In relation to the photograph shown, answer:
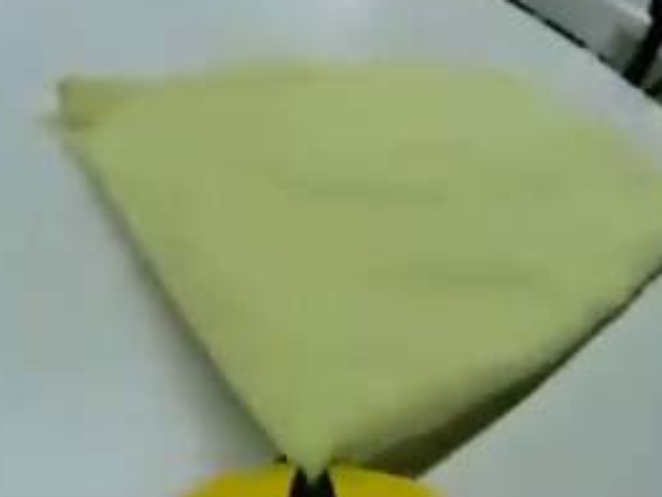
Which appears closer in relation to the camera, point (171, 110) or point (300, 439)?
point (300, 439)

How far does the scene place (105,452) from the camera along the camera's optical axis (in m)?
0.125

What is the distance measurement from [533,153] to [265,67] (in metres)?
0.172

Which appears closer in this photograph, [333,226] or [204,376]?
[204,376]

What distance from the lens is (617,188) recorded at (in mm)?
322

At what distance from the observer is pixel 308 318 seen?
6.43 inches

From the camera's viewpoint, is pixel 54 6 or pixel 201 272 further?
pixel 54 6

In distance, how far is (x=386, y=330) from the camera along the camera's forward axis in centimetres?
16.8

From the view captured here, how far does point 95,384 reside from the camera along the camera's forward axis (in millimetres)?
139

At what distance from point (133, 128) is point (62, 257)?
78 millimetres

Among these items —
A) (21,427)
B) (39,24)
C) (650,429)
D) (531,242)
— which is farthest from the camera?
(39,24)

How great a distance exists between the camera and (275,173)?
21.5 cm

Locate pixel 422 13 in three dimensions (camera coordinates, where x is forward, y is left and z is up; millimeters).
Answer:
(519, -97, 243)

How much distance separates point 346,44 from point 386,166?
0.583 ft

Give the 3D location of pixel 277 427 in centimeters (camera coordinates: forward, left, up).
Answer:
(13.4, 1.3, -4.6)

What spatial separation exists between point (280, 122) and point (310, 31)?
0.560 feet

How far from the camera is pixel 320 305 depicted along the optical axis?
168 millimetres

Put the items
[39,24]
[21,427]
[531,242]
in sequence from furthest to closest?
1. [39,24]
2. [531,242]
3. [21,427]

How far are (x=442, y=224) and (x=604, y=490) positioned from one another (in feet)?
0.407

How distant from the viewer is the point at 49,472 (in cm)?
11.5

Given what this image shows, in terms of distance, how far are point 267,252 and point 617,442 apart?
15.0 centimetres

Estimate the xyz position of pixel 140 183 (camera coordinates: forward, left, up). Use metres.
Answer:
(0.194, 0.072, 0.024)

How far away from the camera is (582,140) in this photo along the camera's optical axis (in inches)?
14.32
